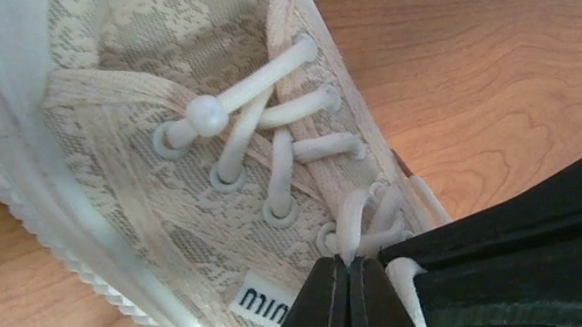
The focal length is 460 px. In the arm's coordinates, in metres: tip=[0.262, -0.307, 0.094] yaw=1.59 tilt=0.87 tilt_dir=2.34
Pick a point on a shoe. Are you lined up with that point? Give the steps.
Shoe: at (141, 62)
Spot straight below the gripper: (286, 268)
Error right in the image ≈ -0.030 m
Error up in the image ≈ 0.052 m
Image right, in the arm's axes = (cos(yaw), sin(yaw)) = (cos(1.59), sin(1.59)) = (-0.019, 1.000)
Image up, in the arm's axes = (-sin(yaw), cos(yaw)) = (-1.000, -0.019)
Move = error right × image right + error up × image up = -0.030 × (-0.019, 1.000) + 0.052 × (-1.000, -0.019) = (-0.051, -0.031) m
Target = tip + move = (0.262, -0.307) + (-0.051, -0.031) = (0.211, -0.338) m
Distance to move = √((-0.051)² + (-0.031)²) = 0.060 m
Lined up (within 0.02 m)? 0.060 ≥ 0.02, so no
